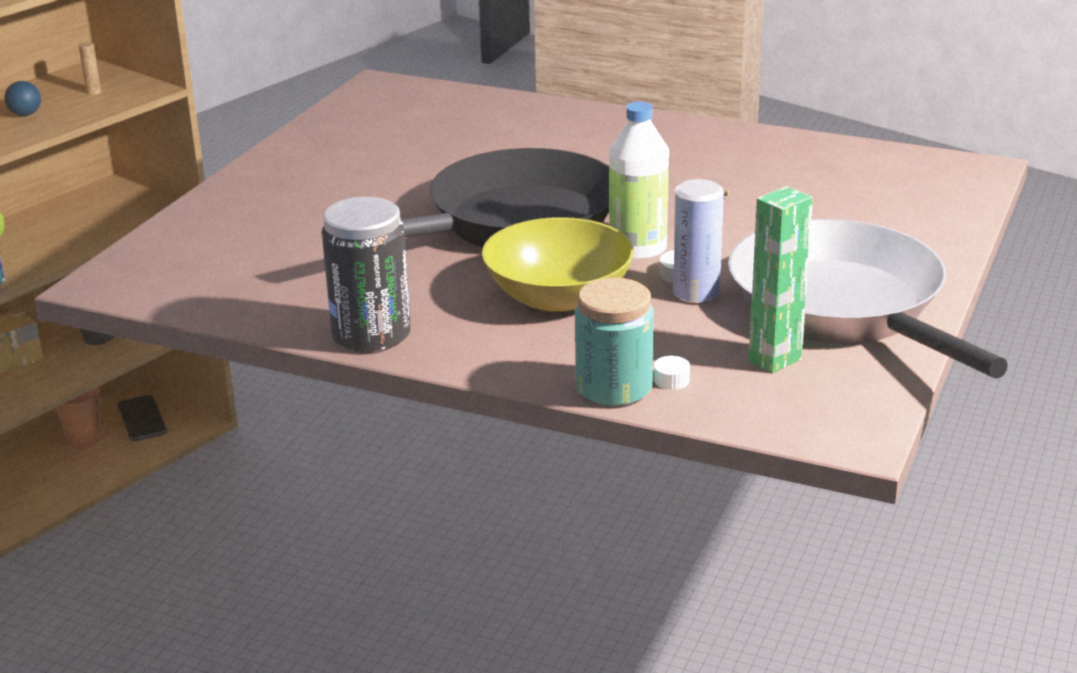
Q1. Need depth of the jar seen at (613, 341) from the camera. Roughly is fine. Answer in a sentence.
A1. The jar seen at (613, 341) lies at roughly 1.6 metres from the camera.

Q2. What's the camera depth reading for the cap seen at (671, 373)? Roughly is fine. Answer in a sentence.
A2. The depth of the cap seen at (671, 373) is 1.7 metres.

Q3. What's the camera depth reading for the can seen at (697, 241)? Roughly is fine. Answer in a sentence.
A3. The depth at the can seen at (697, 241) is 1.8 metres.

